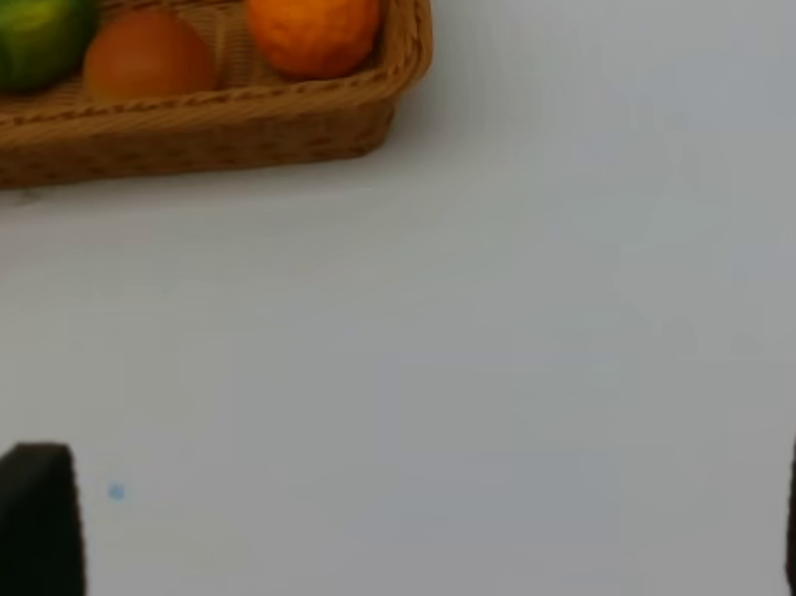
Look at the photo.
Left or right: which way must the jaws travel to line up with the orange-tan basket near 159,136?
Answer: The answer is left.
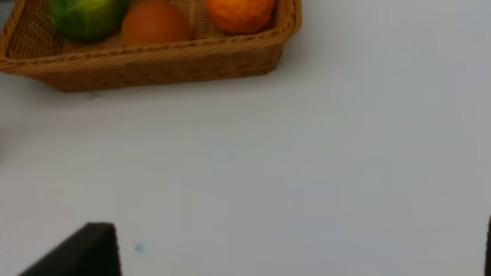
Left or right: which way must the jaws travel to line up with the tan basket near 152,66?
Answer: The answer is left.
